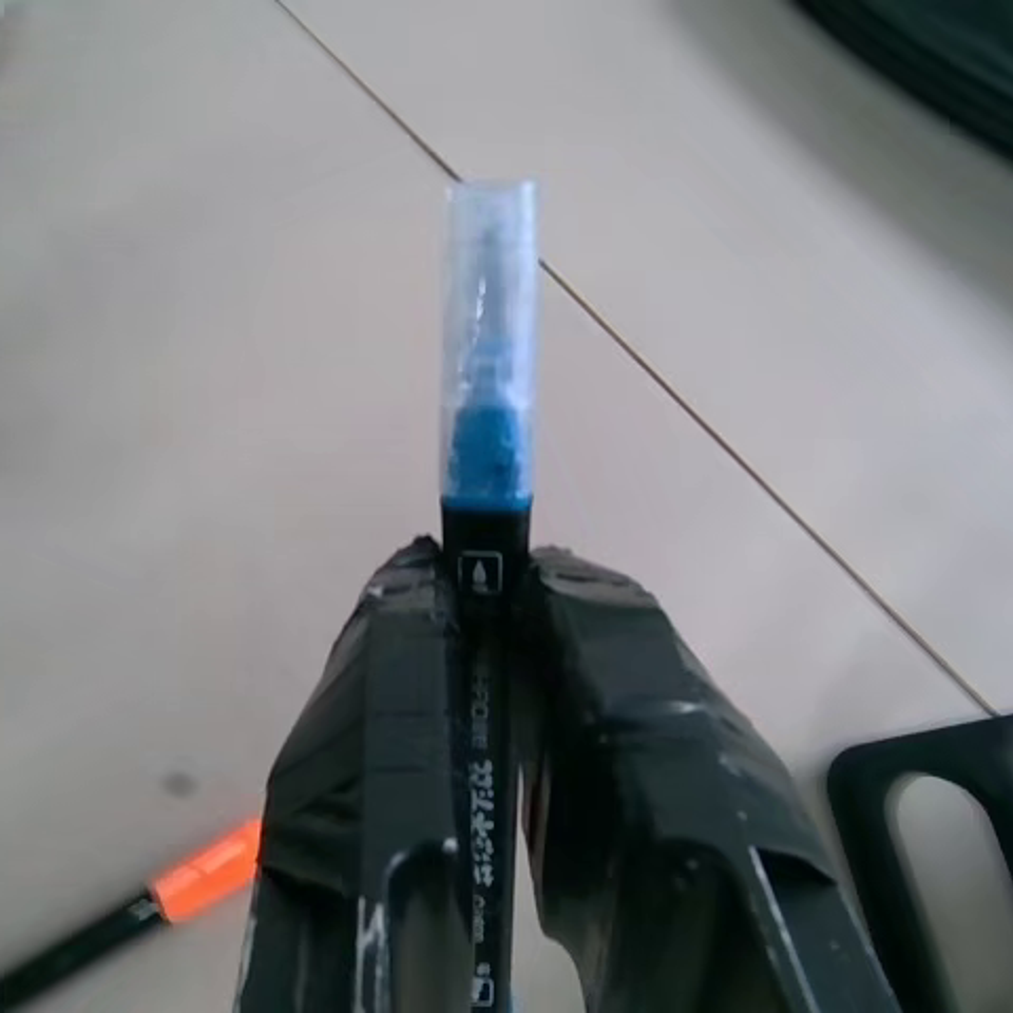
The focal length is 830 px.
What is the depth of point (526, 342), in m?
0.093
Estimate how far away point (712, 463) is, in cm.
20.6
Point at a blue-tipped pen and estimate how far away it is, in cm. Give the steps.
Location: (486, 357)
Endpoints: (486, 512), (493, 183)
Span in pixels = sqrt((493 - 486)^2 + (512 - 183)^2) = 329 px
Physical span ≈ 3.7 cm
Depth = focal length * physical span / span in pixels = 830 * 3.7 / 329 = 9.3 cm
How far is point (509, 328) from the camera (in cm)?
9.1
